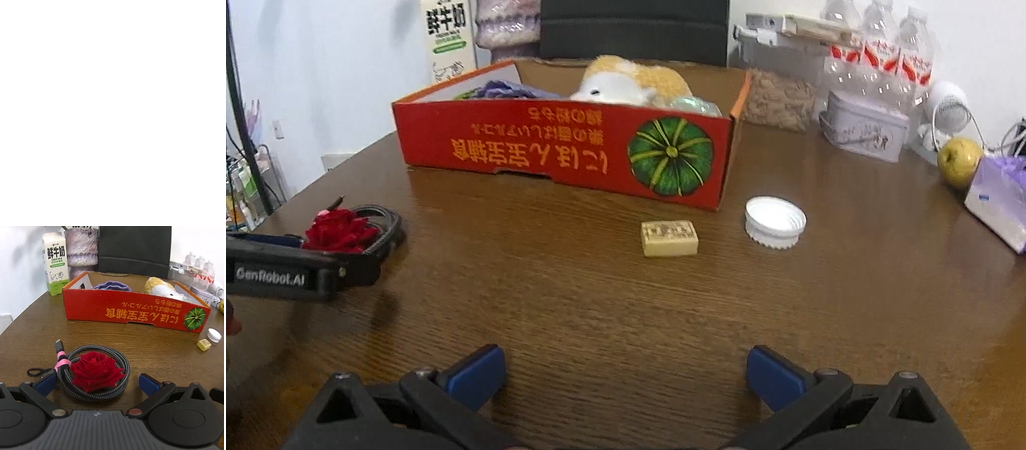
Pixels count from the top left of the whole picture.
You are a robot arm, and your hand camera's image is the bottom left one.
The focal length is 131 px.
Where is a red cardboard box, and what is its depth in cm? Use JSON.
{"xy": [133, 311], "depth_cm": 24.1}
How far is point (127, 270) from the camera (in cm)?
39.3
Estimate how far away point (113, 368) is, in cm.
13.7
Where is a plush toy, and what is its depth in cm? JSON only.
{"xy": [161, 289], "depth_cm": 24.5}
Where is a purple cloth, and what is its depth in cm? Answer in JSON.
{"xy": [112, 286], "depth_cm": 27.0}
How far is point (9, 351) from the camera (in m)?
0.201
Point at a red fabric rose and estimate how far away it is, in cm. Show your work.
Location: (96, 371)
Edges: (73, 375), (117, 366)
Size in pixels = √((117 - 73)² + (375 - 366)²) = 45 px
Actual size ≈ 4.7 cm
Depth = focal length · actual size / size in pixels = 131 · 4.7 / 45 = 13.7 cm
